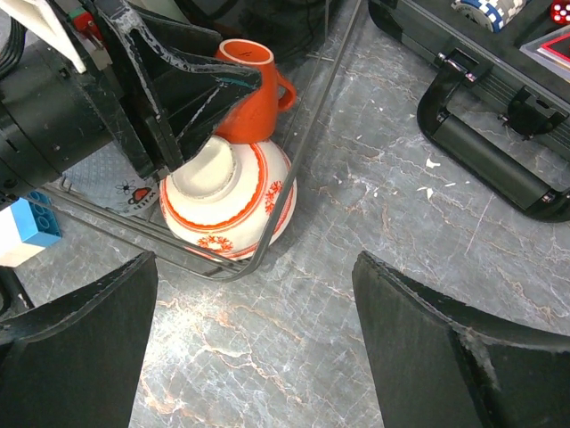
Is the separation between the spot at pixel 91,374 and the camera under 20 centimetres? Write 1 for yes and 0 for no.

1

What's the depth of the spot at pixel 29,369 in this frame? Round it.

6 centimetres

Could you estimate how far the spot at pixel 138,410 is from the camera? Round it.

31 centimetres

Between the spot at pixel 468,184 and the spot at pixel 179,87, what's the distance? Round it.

24 centimetres

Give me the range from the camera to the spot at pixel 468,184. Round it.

32 centimetres

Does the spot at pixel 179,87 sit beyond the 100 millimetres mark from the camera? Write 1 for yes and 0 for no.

1

